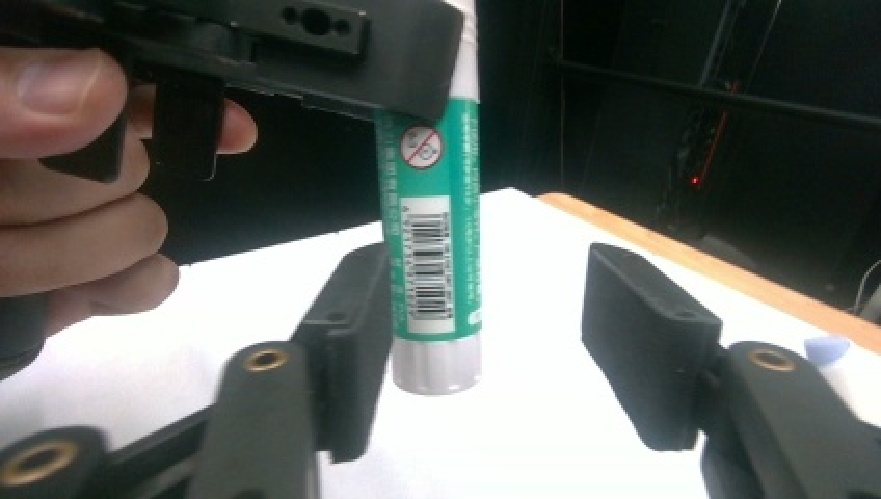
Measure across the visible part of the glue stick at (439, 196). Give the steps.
Physical span ≈ 1.9 cm
Edges: (380, 198), (478, 196)
Span in pixels = √((478 - 380)² + (198 - 196)²) = 98 px
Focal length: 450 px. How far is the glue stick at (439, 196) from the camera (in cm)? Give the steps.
Depth = focal length · physical span / span in pixels = 450 · 1.9 / 98 = 8.7 cm
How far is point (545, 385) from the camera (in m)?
0.280
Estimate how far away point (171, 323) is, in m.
0.294
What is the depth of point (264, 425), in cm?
6.4
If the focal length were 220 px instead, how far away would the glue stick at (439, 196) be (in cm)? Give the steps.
Depth = focal length · physical span / span in pixels = 220 · 1.9 / 98 = 4.3 cm
